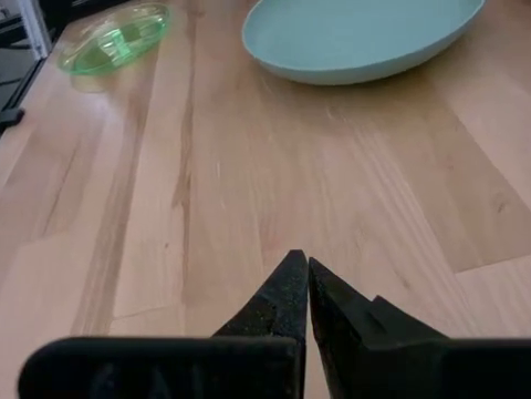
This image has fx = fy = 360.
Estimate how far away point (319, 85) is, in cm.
29.1
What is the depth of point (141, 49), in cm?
43.1
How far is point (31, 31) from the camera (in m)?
0.515
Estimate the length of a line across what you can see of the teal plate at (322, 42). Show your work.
Real size: about 16.3 cm
Edges: (243, 42), (451, 42)
Size in the image = 451 - 243 = 208 px
